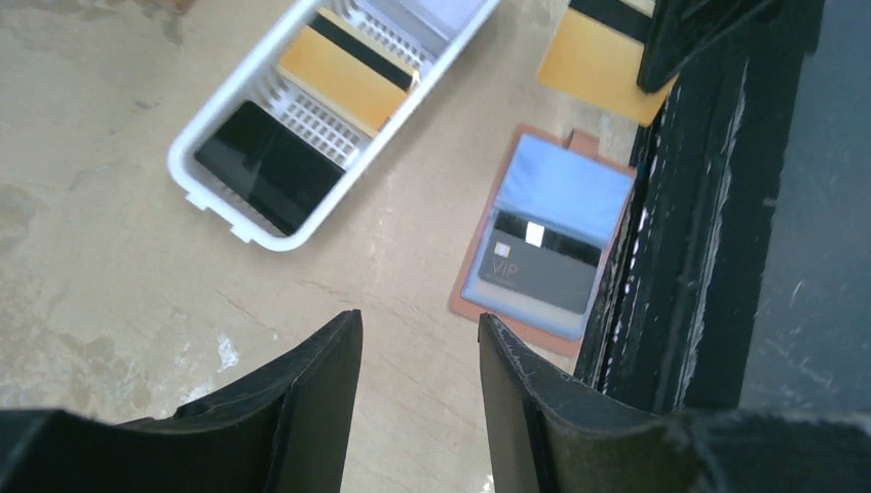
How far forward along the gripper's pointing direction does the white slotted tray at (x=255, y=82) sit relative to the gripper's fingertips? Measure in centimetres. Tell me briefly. Still 20.7 centimetres.
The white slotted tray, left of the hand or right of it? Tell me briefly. My answer: left.
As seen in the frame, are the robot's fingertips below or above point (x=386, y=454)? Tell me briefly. In the frame, the robot's fingertips are above point (x=386, y=454).
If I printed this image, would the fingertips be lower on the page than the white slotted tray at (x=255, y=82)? Yes.
